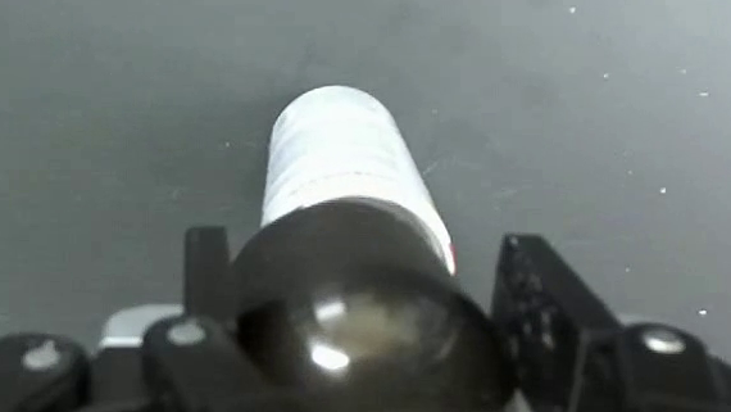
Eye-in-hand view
How far is the lid at [373, 334] from me, looking through this camera? A rough figure will do. -> The lid at [373, 334] is at a depth of 15 centimetres.
Point [268, 59] is less than 16 centimetres from camera, true? Write 1 for yes and 0 for no. -> 0
Could you check if point [443, 298] is closer to the camera than 26 centimetres? Write 1 for yes and 0 for no. -> 1
Which is the closer of the two, point [420, 327] or point [544, 181]? -> From the camera's viewpoint, the closer of point [420, 327] and point [544, 181] is point [420, 327].
Depth reading at point [453, 152]? A rough figure will do. -> The camera is separated from point [453, 152] by 39 centimetres.
